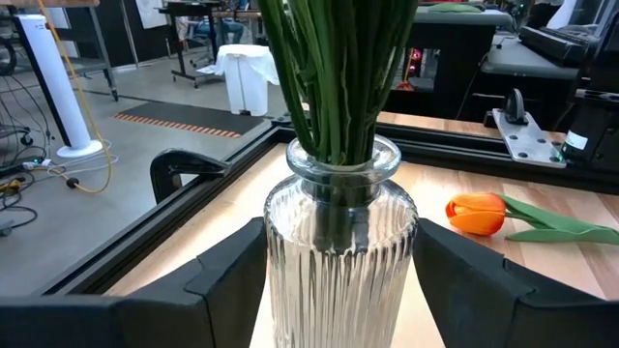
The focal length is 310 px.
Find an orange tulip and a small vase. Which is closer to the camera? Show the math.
Orange tulip: pixel (474, 209), depth ≈ 24.9 cm
Small vase: pixel (340, 213), depth ≈ 9.3 cm
Compare the depths: 9.3 < 24.9
Closer: small vase
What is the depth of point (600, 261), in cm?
23.5
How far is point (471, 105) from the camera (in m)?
0.637
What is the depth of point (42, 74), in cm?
200.1
